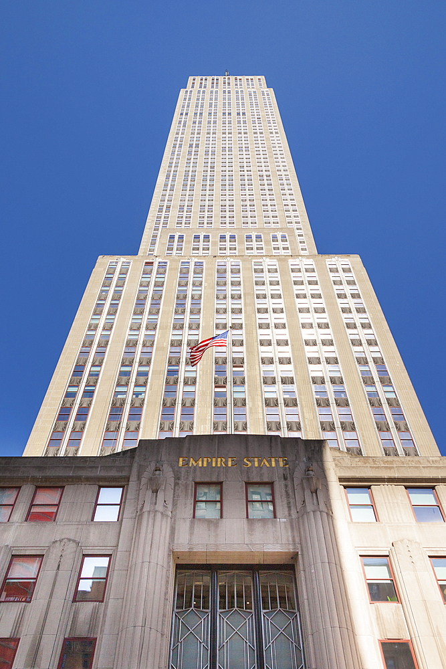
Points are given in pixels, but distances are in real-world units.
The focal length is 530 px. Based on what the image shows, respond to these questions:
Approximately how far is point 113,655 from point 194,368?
48.2 meters

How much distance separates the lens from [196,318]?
79.6m

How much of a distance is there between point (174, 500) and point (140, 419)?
34487 millimetres

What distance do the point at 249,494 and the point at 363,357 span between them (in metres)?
45.8

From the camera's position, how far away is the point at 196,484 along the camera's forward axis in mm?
31359

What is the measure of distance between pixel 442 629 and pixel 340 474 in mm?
9116

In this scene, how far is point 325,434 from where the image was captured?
62.1 metres

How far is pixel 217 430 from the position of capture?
62.8m

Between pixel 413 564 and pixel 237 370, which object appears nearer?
pixel 413 564

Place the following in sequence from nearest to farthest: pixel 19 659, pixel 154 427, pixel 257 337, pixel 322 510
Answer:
1. pixel 19 659
2. pixel 322 510
3. pixel 154 427
4. pixel 257 337

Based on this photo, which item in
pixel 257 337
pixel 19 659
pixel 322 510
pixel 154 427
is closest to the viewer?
pixel 19 659

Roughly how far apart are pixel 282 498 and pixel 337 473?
3.67 meters

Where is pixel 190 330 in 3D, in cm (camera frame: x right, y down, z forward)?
(-463, -53, 7719)

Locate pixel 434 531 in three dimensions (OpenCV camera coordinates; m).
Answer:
(11.43, 10.62, 28.83)

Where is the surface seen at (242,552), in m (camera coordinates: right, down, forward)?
(1.02, 11.51, 28.19)

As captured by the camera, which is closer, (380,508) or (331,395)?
(380,508)

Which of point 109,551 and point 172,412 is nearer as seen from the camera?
point 109,551

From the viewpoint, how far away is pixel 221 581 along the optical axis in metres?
28.4

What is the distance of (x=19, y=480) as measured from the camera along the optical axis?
103 feet

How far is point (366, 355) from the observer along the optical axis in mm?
73125

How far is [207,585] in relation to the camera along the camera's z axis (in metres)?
28.3

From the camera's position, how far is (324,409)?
65.6 m

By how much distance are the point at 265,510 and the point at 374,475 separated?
22.0 feet
